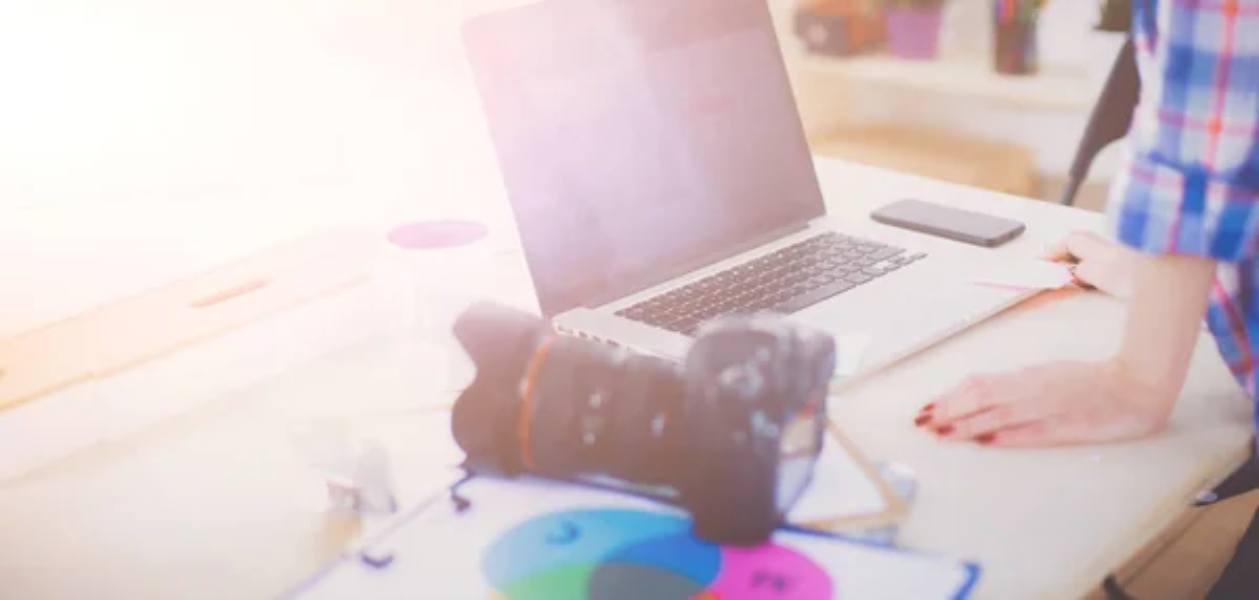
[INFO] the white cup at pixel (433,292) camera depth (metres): 1.313
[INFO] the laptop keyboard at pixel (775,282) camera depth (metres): 1.370
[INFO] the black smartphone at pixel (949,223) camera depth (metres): 1.487
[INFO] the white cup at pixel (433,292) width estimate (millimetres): 80
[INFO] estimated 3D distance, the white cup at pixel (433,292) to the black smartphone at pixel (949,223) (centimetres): 44.1
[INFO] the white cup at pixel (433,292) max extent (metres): 0.114
